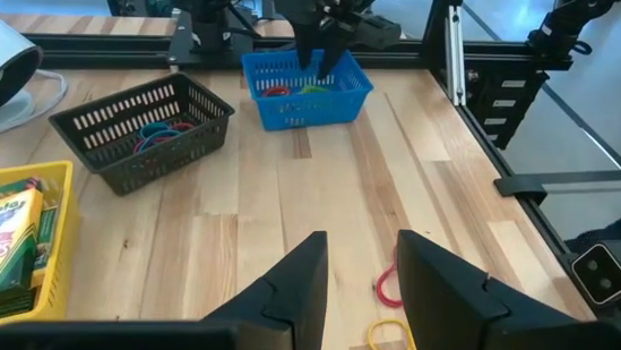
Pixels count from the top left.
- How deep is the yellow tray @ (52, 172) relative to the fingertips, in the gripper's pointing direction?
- 21.0cm
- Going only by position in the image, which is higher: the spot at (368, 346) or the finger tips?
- The finger tips
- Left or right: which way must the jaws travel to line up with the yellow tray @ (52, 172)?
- Left
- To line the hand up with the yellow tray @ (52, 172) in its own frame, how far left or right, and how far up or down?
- Left: 26.2cm; down: 4.7cm
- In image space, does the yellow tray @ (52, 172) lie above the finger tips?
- Yes
